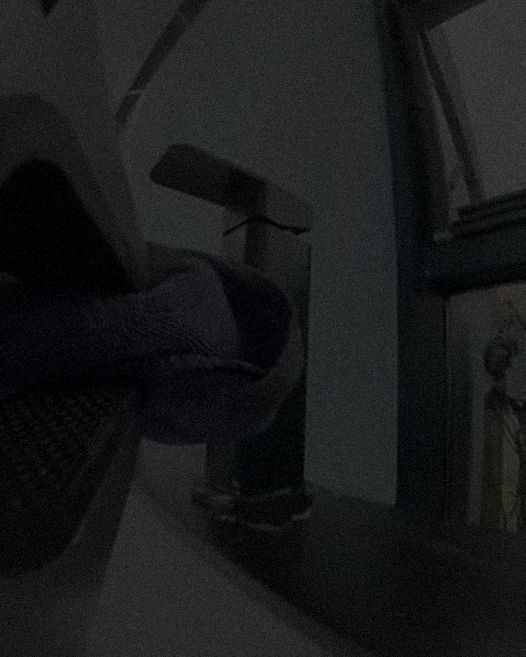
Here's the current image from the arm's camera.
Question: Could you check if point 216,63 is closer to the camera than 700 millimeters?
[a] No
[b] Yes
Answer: [a]

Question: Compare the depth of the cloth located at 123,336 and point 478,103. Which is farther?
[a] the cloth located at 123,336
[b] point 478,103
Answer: [b]

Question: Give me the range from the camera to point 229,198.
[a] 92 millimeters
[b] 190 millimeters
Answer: [b]

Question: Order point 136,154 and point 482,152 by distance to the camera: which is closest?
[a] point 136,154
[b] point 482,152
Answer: [b]

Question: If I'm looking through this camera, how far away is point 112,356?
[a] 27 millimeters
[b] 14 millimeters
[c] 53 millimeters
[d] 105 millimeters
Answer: [d]

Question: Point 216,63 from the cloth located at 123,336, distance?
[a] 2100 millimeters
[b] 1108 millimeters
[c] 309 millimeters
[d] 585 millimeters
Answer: [b]

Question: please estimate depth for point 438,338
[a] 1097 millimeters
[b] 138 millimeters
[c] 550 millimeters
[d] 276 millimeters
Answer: [c]

